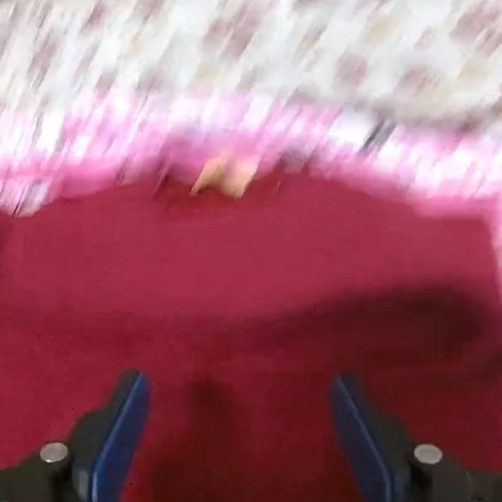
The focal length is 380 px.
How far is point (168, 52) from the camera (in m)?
0.344
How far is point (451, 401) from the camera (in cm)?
13.4
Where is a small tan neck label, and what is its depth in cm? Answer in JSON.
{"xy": [226, 178], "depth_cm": 30.7}
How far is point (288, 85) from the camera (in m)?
0.310
